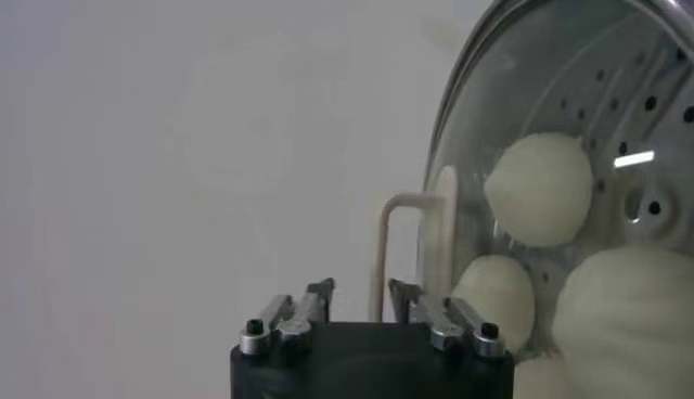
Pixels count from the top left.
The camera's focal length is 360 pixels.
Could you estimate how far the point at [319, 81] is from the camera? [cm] 56
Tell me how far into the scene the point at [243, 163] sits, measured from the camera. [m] 0.56
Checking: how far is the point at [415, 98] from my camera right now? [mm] 550
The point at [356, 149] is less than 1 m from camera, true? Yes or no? Yes
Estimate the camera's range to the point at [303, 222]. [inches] 21
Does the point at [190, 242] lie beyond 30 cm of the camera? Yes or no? Yes
